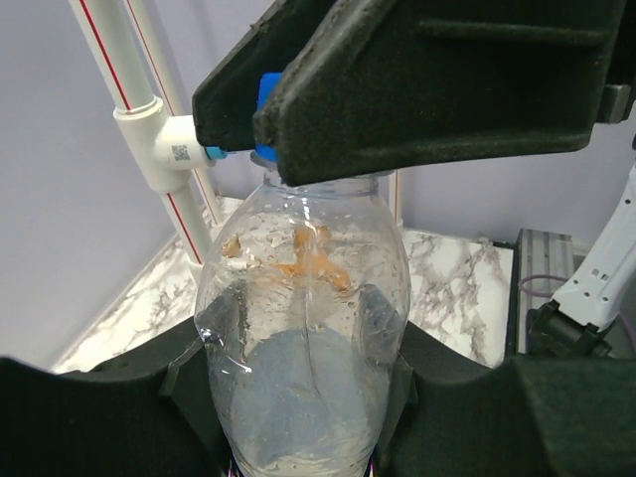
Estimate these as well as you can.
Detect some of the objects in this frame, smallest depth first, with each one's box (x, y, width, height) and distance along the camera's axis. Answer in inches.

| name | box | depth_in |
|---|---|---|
| white PVC pipe | [70, 0, 142, 264] | 10.0 |
| white PVC pipe | [122, 0, 101, 225] | 22.5 |

